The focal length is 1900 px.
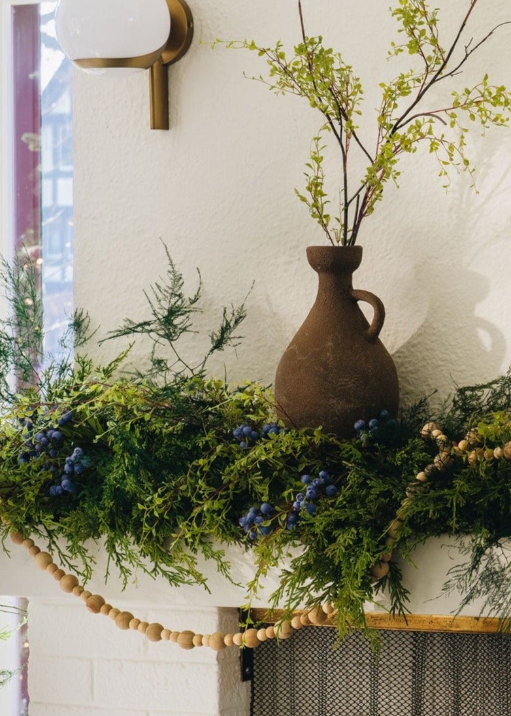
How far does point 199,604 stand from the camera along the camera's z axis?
9.24 feet

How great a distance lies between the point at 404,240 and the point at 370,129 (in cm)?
18

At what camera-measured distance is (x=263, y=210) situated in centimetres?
294

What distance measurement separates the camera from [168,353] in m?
3.01

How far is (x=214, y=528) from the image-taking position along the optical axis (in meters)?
2.66

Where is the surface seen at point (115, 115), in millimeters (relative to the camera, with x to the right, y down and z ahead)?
(-225, -388, 3084)

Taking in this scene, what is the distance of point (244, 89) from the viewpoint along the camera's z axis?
2.97 meters

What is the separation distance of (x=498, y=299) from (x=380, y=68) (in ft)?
1.30

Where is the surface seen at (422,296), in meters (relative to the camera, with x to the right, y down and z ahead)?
(0.25, -0.09, 2.81)

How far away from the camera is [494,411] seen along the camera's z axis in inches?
104

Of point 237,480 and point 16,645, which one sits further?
point 16,645

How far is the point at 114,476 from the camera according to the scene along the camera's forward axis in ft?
8.90

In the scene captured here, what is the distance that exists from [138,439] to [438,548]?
18.1 inches

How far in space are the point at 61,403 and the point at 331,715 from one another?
24.9 inches

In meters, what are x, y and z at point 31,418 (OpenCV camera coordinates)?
(-0.34, 0.09, 2.90)

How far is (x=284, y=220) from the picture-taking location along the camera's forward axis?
2926mm

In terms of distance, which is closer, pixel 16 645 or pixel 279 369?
pixel 279 369

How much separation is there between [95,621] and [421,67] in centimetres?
100

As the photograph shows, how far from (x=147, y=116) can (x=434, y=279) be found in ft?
1.87

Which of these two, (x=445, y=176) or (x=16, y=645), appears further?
(x=16, y=645)

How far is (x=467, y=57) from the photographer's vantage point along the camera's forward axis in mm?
2787
